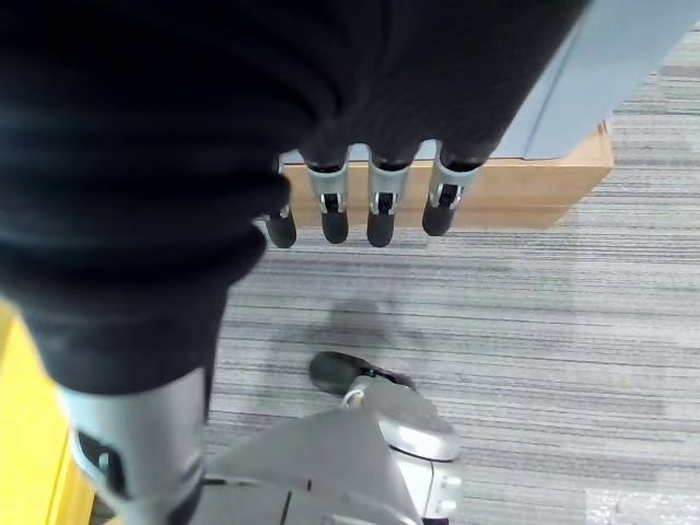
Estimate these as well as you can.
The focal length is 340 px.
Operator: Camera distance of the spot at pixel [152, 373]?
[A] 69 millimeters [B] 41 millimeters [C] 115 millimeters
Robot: [A] 69 millimeters
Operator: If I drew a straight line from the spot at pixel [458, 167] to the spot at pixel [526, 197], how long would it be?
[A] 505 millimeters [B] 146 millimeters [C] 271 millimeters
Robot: [A] 505 millimeters
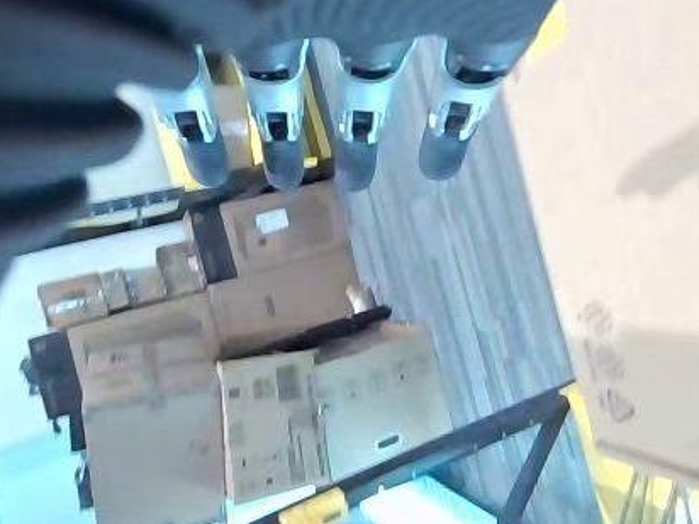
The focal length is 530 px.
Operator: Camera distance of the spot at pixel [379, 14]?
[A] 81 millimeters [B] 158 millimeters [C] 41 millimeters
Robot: [A] 81 millimeters
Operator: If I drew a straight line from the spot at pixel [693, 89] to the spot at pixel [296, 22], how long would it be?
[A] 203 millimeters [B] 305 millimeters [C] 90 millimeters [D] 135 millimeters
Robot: [B] 305 millimeters
